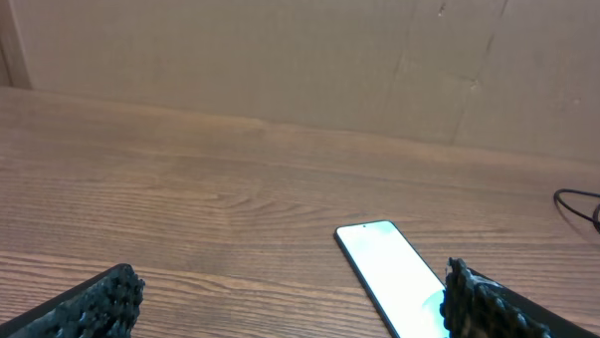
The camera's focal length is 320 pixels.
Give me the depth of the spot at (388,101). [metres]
0.597 metres
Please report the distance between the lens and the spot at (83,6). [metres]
0.527 metres
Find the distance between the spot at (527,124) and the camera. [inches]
24.1 inches
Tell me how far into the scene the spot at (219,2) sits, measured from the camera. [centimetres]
52.1 centimetres
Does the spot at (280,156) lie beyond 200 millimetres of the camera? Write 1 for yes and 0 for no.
1
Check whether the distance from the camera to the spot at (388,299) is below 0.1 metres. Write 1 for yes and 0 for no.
0
